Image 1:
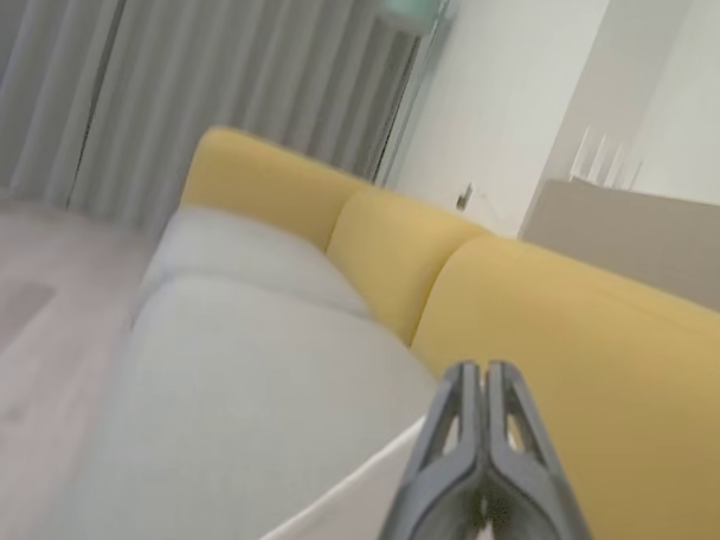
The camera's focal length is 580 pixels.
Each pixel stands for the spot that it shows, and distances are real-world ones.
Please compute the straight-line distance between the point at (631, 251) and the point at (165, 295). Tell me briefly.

roughly 100 centimeters

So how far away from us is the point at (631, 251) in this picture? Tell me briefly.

About 127 centimeters from the camera.

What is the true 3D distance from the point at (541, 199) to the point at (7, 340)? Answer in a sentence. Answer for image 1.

My estimate is 146 centimeters.

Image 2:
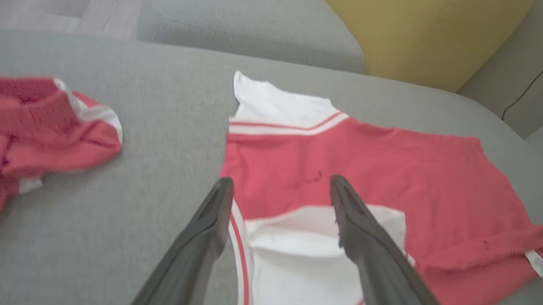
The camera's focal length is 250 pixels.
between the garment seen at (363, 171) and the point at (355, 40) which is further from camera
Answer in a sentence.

The point at (355, 40), it's more distant.

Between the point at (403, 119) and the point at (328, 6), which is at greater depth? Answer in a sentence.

I'd go with the point at (328, 6).

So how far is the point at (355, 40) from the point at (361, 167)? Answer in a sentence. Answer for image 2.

It's about 57 centimeters.

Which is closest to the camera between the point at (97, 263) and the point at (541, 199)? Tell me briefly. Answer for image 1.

the point at (541, 199)

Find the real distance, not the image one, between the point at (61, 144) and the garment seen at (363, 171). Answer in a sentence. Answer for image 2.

I'd say 28 centimeters.

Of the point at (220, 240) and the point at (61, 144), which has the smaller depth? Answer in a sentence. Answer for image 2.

The point at (220, 240) is nearer.

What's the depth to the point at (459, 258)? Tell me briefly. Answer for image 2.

About 24 centimeters from the camera.

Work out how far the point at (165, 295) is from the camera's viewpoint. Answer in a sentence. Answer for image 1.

It's about 120 centimeters away.

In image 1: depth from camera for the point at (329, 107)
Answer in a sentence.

I'd say 349 centimeters.

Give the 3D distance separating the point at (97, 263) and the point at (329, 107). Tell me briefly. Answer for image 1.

159 centimeters or so.

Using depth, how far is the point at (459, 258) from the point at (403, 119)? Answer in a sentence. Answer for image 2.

I'd say 23 centimeters.

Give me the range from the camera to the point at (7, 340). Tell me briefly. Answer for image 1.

About 157 centimeters.

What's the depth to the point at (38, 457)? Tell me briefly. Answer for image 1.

113 centimeters or so.

